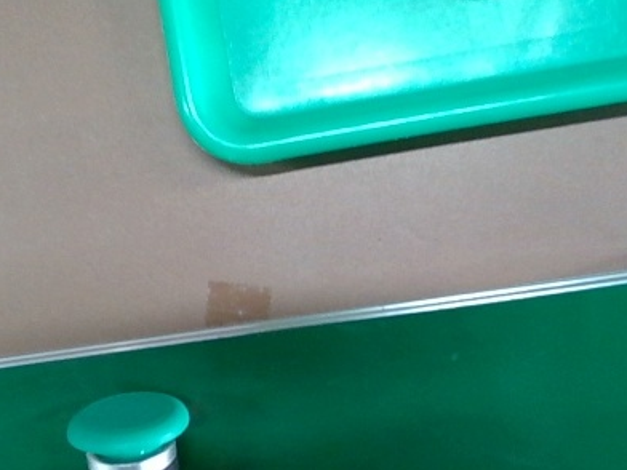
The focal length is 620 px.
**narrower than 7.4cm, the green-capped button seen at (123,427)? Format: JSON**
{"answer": true}

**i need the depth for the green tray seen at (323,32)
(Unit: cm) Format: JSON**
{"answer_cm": 26.9}

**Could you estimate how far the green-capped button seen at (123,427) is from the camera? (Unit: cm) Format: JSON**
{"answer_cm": 20.3}

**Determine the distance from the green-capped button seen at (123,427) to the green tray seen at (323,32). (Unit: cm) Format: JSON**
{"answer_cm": 18.5}

